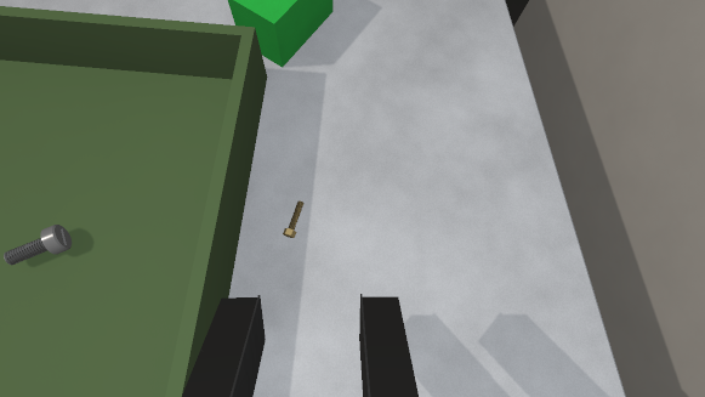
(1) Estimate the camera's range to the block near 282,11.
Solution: 228mm
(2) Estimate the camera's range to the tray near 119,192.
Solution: 224mm
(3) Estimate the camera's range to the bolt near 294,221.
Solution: 222mm
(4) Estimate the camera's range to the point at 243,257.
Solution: 219mm
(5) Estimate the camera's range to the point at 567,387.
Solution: 206mm
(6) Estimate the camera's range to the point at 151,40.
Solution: 223mm
